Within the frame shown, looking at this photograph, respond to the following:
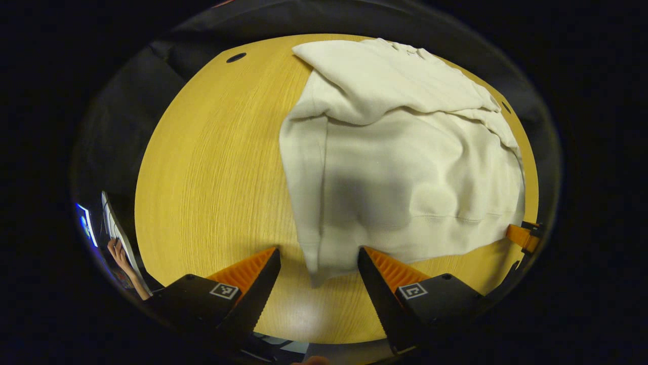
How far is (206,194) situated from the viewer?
15.3 centimetres

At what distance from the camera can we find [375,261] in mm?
114

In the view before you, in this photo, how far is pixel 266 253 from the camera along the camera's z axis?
4.95 inches

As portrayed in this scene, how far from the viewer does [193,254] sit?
0.144 metres

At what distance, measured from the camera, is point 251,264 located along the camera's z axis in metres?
0.104

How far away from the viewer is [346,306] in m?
0.143
